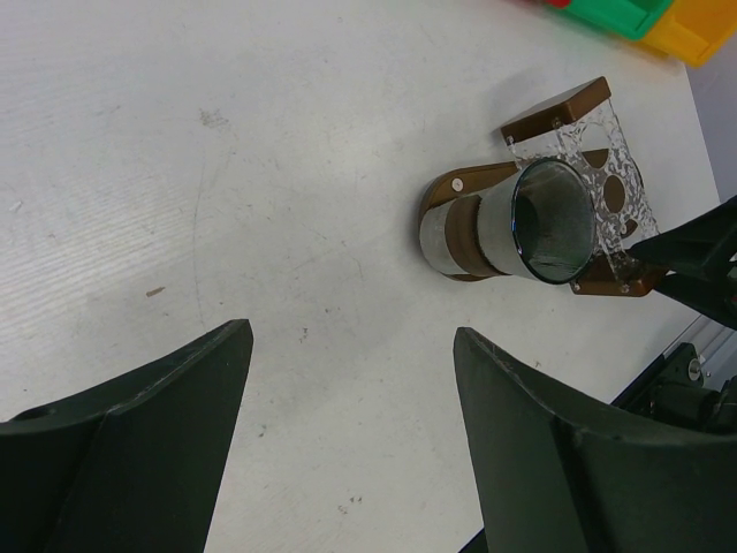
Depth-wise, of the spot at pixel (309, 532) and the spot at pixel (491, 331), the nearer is the spot at pixel (309, 532).
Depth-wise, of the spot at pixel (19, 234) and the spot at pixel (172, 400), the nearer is the spot at pixel (172, 400).
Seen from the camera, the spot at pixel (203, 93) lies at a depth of thirty-two centimetres.
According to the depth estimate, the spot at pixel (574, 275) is thirty centimetres from the camera.
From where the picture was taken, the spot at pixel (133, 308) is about thirty centimetres away.
